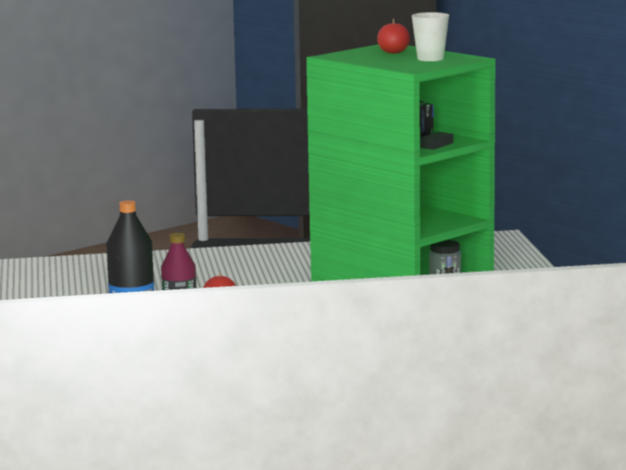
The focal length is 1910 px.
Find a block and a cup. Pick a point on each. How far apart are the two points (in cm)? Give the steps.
Block: pixel (436, 140), depth ≈ 383.3 cm
Cup: pixel (430, 35), depth ≈ 383.6 cm
Offset across the image ≈ 21.1 cm
Depth offset = 383.6 - 383.3 = 0.3 cm
Straight-line distance = sqrt(offset across the image^2 + depth offset^2) = sqrt(21.1^2 + 0.3^2) = 21.1 cm
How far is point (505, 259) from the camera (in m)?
4.318
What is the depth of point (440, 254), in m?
3.925
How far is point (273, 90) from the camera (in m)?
7.465
